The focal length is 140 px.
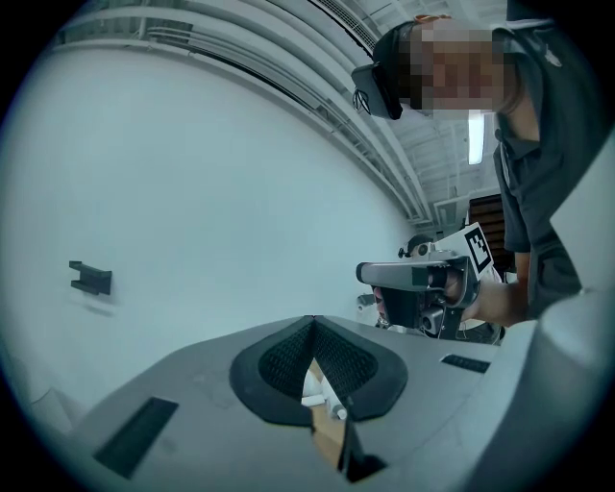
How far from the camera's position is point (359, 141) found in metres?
1.427

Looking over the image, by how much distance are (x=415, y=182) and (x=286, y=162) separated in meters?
1.933

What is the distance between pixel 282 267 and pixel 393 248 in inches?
73.57

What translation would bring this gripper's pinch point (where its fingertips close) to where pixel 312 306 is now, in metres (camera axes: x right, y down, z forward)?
(0.016, 0.349, 0.785)

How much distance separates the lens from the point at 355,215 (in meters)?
1.385

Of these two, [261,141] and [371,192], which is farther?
[371,192]

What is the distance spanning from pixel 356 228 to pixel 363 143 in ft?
3.421

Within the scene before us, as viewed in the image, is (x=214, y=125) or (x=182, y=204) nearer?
(x=182, y=204)

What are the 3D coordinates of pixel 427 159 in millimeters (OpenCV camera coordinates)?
(1783, -1276, 1643)

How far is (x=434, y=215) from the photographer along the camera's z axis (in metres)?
2.750

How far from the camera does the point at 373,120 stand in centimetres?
112.5

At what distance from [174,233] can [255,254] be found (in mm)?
383

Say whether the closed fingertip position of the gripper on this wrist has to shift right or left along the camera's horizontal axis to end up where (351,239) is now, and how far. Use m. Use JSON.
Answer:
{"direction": "right", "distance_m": 0.371}

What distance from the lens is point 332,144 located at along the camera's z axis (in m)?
1.342

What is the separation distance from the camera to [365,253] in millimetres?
1418

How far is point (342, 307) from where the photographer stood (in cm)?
107.7

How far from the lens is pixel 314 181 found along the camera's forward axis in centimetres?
107.3

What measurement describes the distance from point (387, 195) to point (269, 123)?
6.834 ft

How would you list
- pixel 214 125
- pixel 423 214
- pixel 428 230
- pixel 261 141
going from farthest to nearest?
pixel 428 230 > pixel 423 214 > pixel 261 141 > pixel 214 125

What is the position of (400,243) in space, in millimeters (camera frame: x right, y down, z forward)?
(1586, -10, 2282)

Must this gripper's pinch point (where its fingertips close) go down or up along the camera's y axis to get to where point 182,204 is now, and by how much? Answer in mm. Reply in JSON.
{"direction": "up", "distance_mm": 229}

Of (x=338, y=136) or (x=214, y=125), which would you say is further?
(x=338, y=136)

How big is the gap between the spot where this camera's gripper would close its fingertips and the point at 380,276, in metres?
0.086

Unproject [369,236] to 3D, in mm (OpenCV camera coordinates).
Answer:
(664, -81, 1524)

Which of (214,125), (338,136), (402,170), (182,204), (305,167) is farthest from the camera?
(402,170)

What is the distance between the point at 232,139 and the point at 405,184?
2.222m

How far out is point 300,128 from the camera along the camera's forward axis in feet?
3.470
